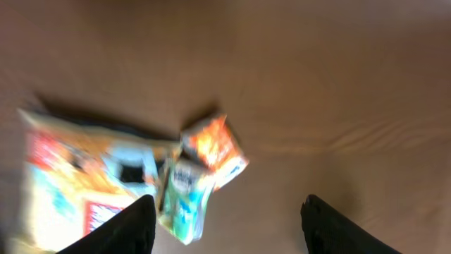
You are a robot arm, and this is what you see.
Q1. Does the end effector have to travel left to line up with the green packet? Write 1 for yes and 0 for no.
A1. 1

Q2. how far do I still have to push forward to be even with the green packet
Report lengths in cm.
A2. 10.7 centimetres.

